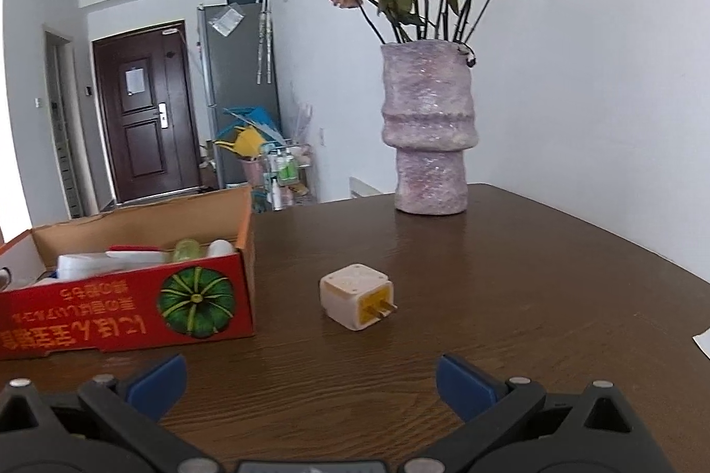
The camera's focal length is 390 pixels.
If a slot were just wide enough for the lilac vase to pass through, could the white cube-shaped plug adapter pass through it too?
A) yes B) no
A
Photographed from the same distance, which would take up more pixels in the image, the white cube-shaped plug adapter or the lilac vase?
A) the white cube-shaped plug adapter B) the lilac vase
B
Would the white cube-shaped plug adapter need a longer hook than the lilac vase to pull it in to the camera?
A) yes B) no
B
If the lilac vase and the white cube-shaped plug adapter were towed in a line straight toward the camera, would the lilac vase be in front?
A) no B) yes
A
